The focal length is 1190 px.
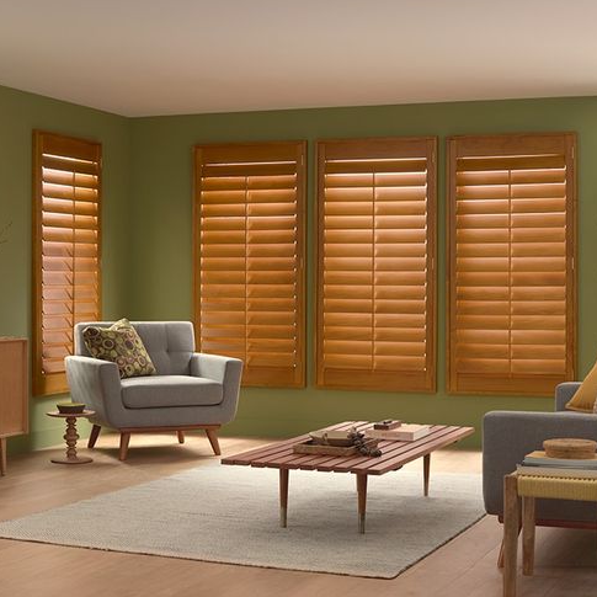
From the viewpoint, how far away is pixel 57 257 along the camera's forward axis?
27.7 ft

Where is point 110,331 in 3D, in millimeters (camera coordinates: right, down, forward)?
(-1251, 221, 7851)

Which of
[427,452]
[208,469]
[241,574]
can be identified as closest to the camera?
[241,574]

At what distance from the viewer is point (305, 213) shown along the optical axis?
8988 millimetres

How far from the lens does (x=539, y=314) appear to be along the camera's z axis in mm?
8436

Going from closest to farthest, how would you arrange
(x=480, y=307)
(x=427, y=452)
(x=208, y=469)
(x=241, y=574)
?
(x=241, y=574) < (x=427, y=452) < (x=208, y=469) < (x=480, y=307)

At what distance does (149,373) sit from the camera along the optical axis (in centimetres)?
803

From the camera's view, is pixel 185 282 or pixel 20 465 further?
pixel 185 282

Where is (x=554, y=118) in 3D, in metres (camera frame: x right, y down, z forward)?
(1.80, -1.26, 8.43)

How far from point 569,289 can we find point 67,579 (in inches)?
193

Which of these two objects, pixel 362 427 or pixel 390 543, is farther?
pixel 362 427

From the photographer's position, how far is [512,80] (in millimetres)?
7807

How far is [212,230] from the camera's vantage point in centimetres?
922

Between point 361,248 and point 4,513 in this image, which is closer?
point 4,513

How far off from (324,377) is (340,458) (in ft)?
12.1

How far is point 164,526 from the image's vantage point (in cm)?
545

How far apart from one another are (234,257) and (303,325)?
2.50 ft

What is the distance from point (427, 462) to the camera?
20.8 ft

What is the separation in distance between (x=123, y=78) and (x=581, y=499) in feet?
15.4

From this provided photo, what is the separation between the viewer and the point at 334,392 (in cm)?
893

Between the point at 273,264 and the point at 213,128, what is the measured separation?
3.85 ft

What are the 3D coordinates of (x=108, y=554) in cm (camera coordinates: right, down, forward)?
(-79, 106, 488)

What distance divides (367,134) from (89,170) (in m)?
2.09
